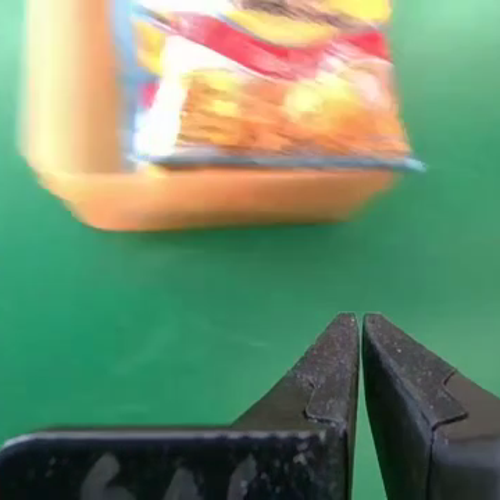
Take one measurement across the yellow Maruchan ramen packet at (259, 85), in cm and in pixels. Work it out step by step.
Physical size ≈ 13.4 cm
Edges: (131, 85), (393, 85)
Apparent size = 393 − 131 = 262 px
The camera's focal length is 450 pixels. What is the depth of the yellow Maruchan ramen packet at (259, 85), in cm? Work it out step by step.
Depth = focal length × physical size ÷ apparent size = 450 × 13.4 ÷ 262 = 23.0 cm
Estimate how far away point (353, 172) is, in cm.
22.5
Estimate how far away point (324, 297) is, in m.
0.27
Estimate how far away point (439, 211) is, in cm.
31.8
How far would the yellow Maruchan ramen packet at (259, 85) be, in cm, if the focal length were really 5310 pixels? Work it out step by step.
Depth = focal length × physical size ÷ apparent size = 5310 × 13.4 ÷ 262 = 271.6 cm
